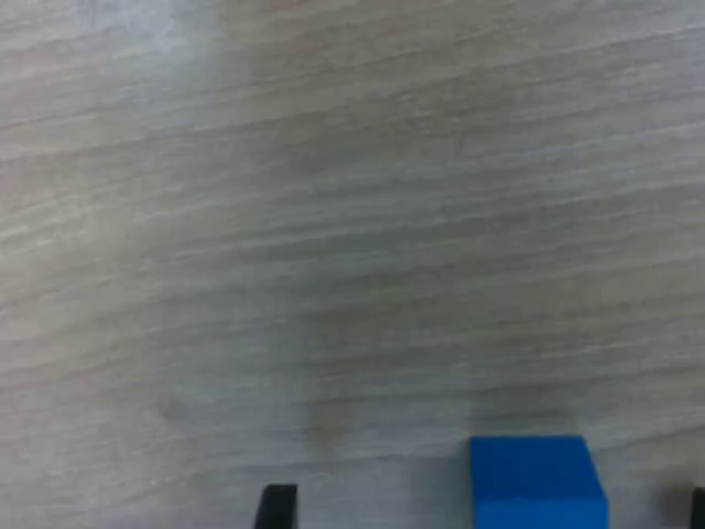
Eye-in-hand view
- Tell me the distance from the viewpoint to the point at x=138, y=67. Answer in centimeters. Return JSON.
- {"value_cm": 14.7}
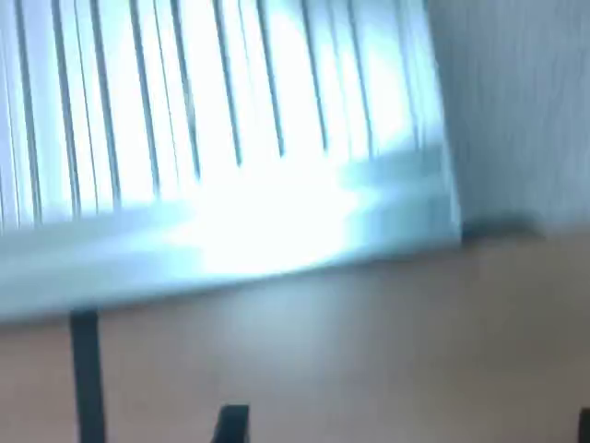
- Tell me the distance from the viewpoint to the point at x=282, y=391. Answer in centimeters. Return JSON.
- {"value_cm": 41.5}
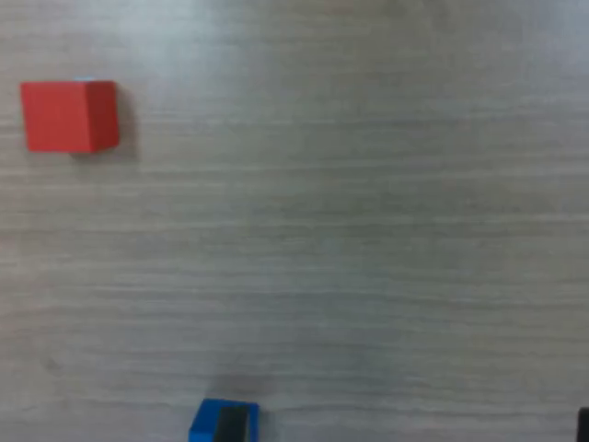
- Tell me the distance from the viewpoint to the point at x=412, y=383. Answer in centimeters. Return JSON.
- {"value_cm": 24.5}
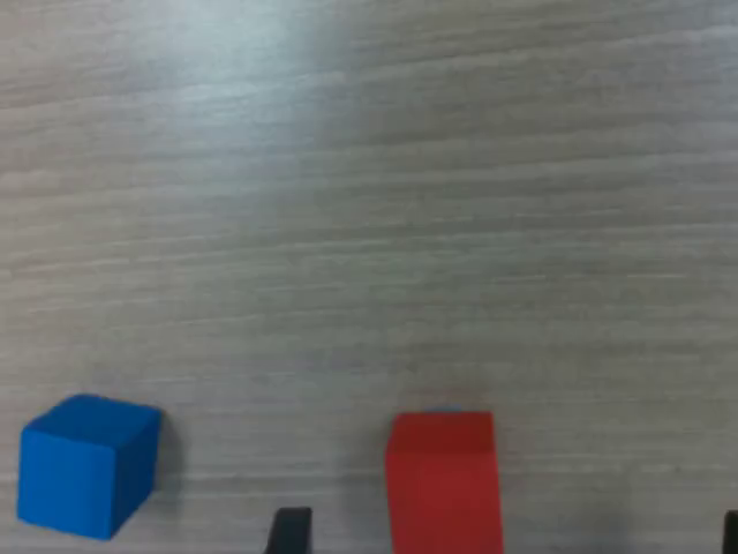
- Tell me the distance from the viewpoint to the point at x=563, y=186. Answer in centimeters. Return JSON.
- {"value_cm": 17.1}
